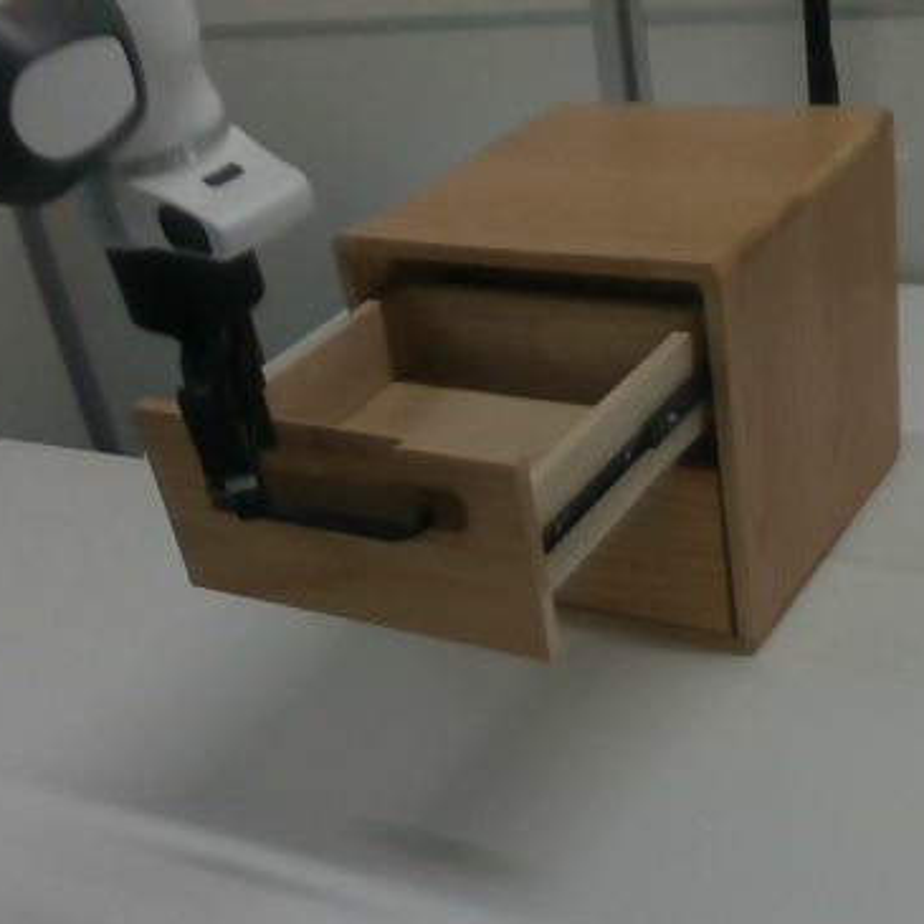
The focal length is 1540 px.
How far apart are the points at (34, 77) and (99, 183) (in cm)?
10.2
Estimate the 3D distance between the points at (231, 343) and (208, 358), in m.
0.029
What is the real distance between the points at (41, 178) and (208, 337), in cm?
15.3
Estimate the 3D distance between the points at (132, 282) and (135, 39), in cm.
13.2
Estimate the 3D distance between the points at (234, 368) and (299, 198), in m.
0.120
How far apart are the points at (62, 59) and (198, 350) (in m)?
0.188
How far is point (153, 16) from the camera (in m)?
0.725
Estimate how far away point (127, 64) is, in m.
0.704
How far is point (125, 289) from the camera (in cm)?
81.9
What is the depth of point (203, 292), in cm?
81.1
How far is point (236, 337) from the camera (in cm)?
87.8
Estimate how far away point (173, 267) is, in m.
0.798
